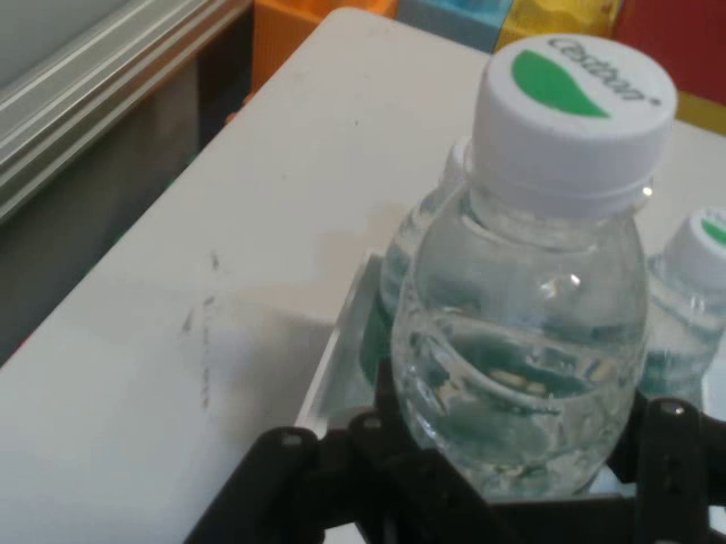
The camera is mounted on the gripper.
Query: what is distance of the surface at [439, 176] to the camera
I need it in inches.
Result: 22.4 inches
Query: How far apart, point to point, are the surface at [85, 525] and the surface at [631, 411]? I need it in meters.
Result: 0.289 meters
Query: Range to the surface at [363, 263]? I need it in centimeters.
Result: 38.7 centimeters
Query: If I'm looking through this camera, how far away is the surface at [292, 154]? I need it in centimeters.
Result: 55.3 centimeters
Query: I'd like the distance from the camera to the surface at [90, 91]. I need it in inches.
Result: 25.1 inches
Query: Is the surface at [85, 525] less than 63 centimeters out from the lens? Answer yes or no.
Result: yes
